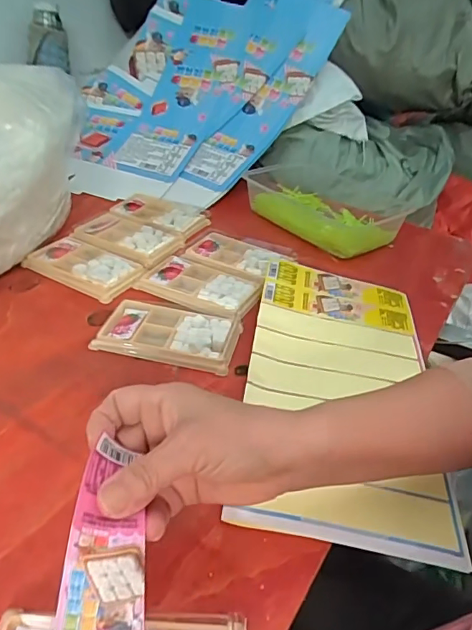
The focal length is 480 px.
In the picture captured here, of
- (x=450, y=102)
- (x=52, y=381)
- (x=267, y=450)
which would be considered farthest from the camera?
(x=450, y=102)

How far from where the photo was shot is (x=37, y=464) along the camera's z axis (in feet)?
1.203

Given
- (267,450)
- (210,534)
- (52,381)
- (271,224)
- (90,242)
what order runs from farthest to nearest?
(271,224) → (90,242) → (52,381) → (210,534) → (267,450)

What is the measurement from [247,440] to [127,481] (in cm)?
6.7

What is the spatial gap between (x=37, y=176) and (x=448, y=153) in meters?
0.777

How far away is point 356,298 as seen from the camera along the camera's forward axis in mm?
556

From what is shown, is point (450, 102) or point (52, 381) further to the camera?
point (450, 102)

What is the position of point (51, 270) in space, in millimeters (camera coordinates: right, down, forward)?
(-215, -52, 563)

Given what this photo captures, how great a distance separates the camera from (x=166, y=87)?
0.858 metres

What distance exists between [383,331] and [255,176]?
1.099ft

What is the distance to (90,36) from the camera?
3.186ft

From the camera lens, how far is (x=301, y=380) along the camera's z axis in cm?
45.2

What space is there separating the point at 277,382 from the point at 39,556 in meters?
0.231

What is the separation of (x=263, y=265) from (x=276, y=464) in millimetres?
349

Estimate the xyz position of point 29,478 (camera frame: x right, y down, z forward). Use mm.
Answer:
(-152, 120, 358)

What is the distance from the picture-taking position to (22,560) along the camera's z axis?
308 millimetres

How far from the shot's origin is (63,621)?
0.205m

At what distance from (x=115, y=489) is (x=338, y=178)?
69.8cm

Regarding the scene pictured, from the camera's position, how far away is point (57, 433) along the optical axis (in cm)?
39.1

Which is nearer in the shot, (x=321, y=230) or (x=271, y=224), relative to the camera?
(x=321, y=230)

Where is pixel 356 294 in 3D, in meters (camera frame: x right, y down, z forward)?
(0.140, -0.024, 0.561)

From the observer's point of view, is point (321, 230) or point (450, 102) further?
point (450, 102)

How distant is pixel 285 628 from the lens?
0.287 metres
